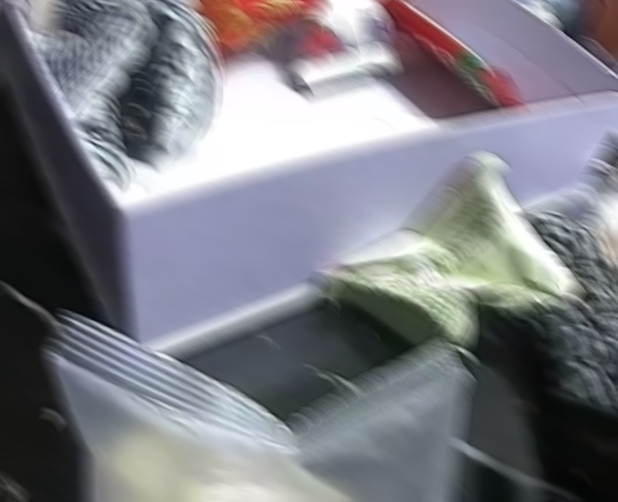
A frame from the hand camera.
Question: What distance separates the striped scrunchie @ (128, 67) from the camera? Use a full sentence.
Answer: The range from the camera to the striped scrunchie @ (128, 67) is 7.3 inches.

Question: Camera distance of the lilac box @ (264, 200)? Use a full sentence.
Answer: The photo places the lilac box @ (264, 200) at a depth of 5.6 inches.

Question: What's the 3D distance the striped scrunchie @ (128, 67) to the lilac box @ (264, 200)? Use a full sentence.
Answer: As the crow flies, the striped scrunchie @ (128, 67) to the lilac box @ (264, 200) is 3.2 inches.

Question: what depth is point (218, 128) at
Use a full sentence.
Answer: From where the picture was taken, point (218, 128) is about 9.2 inches away.

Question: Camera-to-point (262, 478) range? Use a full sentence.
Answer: The scene depth at point (262, 478) is 4.1 inches.

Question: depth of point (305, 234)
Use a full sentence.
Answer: The range from the camera to point (305, 234) is 6.4 inches.

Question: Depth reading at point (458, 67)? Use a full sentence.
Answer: Relative to the camera, point (458, 67) sits at a depth of 9.8 inches.

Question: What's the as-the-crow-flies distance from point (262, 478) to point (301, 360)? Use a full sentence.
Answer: As the crow flies, point (262, 478) to point (301, 360) is 2.7 inches.

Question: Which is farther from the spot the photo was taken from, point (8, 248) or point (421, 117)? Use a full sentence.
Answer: Comparing point (8, 248) with point (421, 117), the object at greater depth is point (421, 117).

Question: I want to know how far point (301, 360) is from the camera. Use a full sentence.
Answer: Point (301, 360) is at a depth of 6.8 inches.

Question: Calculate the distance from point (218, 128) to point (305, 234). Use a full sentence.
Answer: The actual distance between point (218, 128) and point (305, 234) is close to 3.6 inches.

